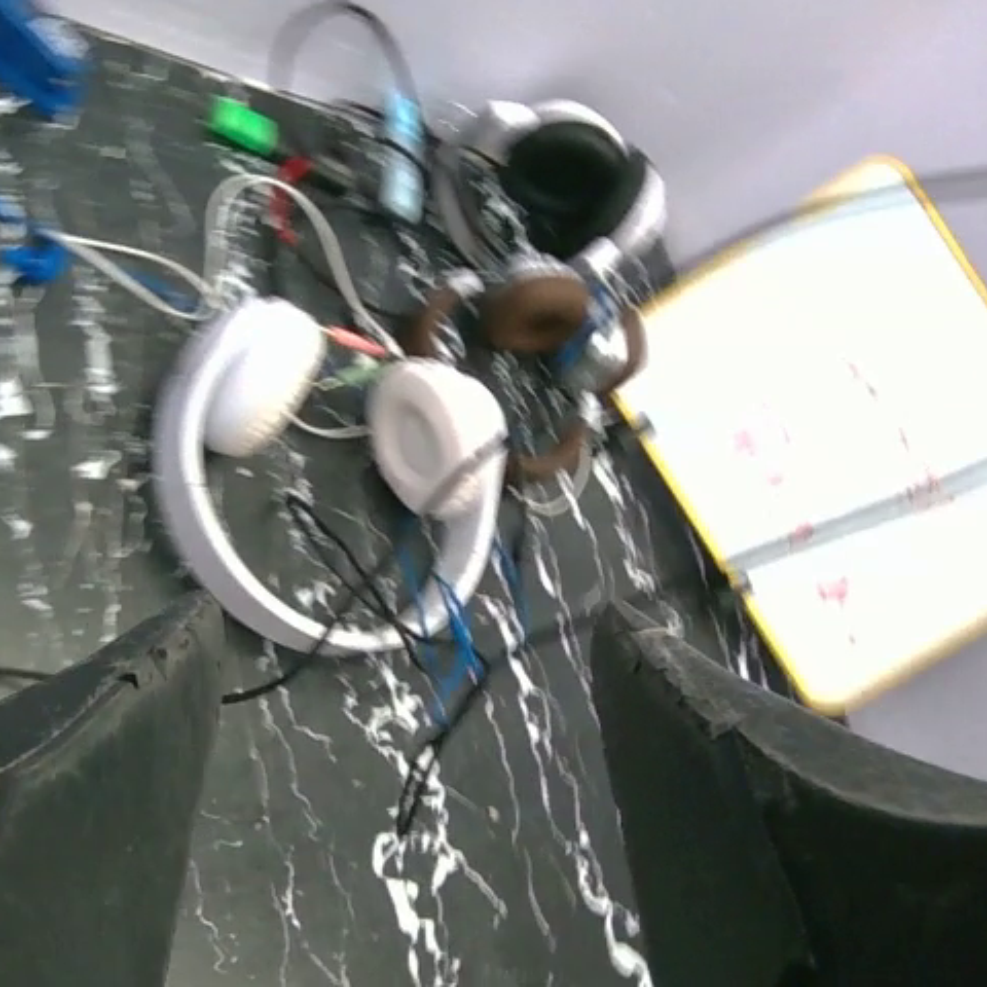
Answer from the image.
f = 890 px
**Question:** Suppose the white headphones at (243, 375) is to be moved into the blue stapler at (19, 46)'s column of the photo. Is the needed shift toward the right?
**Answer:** no

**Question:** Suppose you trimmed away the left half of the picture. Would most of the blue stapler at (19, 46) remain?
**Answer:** no

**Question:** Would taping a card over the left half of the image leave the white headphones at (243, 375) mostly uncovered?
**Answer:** no

